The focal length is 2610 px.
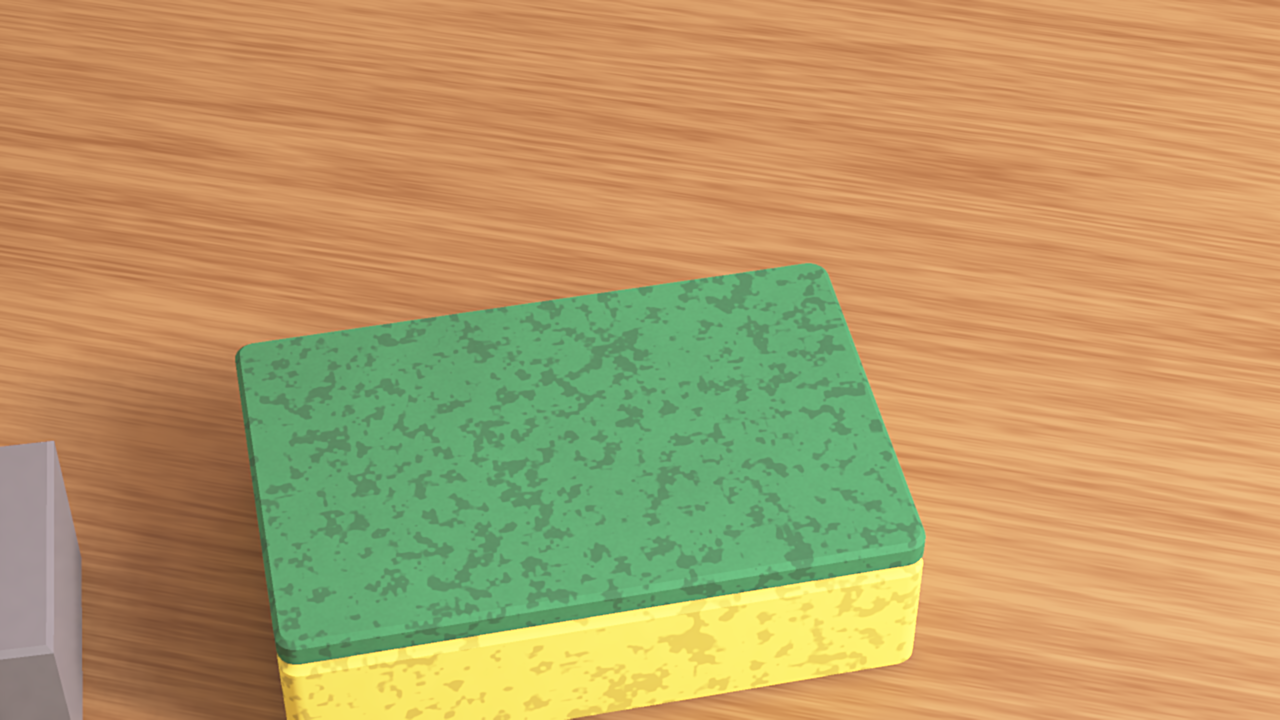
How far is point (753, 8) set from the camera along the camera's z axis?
23.55 inches

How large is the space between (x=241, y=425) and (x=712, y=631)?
0.372ft

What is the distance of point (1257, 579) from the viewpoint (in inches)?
18.89

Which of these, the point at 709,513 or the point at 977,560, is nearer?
the point at 709,513

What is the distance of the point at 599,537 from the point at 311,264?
124mm

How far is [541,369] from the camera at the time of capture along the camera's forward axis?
0.470 meters

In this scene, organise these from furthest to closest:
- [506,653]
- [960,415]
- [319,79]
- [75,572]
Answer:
[319,79], [960,415], [75,572], [506,653]

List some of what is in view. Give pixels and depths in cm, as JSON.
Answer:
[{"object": "sponge", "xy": [578, 504], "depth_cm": 44.7}]

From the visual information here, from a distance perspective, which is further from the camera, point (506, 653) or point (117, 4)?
point (117, 4)

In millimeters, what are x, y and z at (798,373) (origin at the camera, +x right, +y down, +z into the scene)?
(28, 2, 469)

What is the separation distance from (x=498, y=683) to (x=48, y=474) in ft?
0.283

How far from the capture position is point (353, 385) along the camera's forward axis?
1.532ft

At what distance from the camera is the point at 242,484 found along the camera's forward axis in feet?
1.627

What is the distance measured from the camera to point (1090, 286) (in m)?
0.534

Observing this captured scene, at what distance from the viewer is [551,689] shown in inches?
17.64

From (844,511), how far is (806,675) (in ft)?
0.109

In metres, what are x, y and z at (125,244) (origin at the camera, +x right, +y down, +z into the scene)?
(-0.107, -0.024, 0.542)

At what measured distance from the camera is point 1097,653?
468 millimetres
